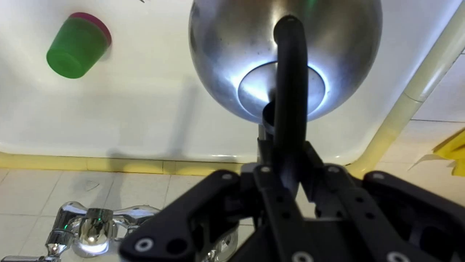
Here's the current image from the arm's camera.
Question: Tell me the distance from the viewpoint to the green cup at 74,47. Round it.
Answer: Measured from the camera, the green cup at 74,47 is 42 centimeters away.

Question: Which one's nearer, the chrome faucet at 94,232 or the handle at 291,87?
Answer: Comparing how far the chrome faucet at 94,232 and the handle at 291,87 are from the camera, the nearer is the handle.

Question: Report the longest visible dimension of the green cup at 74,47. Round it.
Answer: From one end to the other, the green cup at 74,47 is roughly 12 centimeters.

